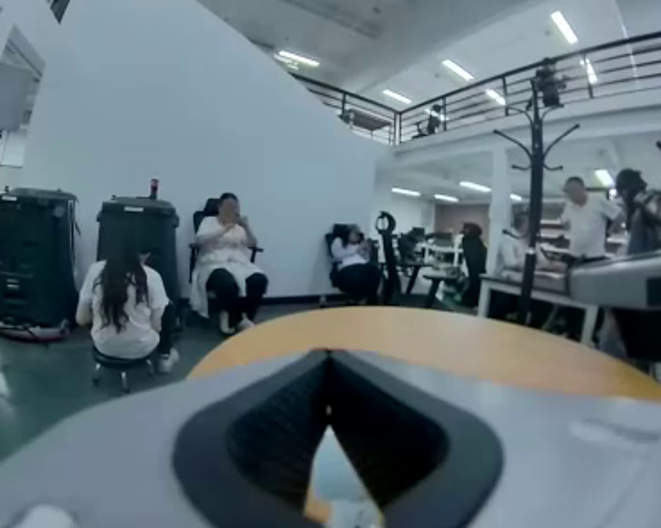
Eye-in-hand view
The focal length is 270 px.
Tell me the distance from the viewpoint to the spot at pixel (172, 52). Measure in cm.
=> 161.7 cm.
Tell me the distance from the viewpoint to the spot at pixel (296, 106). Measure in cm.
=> 236.0 cm.
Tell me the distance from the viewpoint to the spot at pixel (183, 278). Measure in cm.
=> 209.0 cm.
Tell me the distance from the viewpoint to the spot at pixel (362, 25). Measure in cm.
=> 374.9 cm.
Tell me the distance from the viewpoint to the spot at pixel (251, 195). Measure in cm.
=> 230.6 cm.
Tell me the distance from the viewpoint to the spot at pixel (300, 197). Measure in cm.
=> 258.6 cm.
